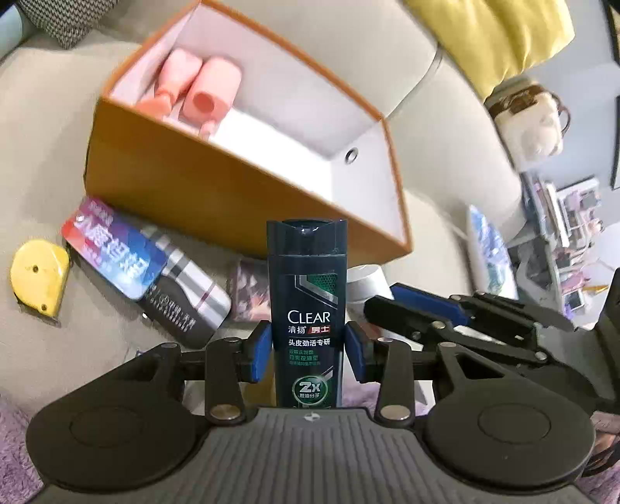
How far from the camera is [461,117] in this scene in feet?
1.79

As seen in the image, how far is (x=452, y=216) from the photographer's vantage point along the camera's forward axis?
31.60 inches

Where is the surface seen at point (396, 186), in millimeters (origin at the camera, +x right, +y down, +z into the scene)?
(99, -87, 328)

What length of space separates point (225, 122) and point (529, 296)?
143.7 cm

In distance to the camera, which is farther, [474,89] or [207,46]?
[474,89]

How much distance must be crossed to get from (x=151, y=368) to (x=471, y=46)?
690mm

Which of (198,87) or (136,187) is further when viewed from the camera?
(198,87)

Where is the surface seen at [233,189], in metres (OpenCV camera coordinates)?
(-0.056, -0.049, 0.196)

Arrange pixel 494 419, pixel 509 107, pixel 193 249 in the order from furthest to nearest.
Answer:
pixel 509 107 → pixel 193 249 → pixel 494 419

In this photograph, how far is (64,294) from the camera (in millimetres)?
165

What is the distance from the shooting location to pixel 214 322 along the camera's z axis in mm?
224

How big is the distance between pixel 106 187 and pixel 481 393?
258mm

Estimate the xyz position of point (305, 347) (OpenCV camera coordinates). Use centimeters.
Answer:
(-0.3, 3.8, 12.3)

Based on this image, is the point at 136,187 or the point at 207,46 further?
the point at 207,46

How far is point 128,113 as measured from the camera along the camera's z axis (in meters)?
0.12

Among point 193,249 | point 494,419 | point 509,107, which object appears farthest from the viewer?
point 509,107

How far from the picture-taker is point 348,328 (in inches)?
5.02

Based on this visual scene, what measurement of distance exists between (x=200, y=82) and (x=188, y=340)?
0.886 feet

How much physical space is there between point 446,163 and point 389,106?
0.793 ft

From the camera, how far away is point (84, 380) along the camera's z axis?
6.07 inches

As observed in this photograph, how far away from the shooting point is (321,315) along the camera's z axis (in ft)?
0.39

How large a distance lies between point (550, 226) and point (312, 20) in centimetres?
118.7

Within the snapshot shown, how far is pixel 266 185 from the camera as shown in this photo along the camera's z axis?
7.54 inches
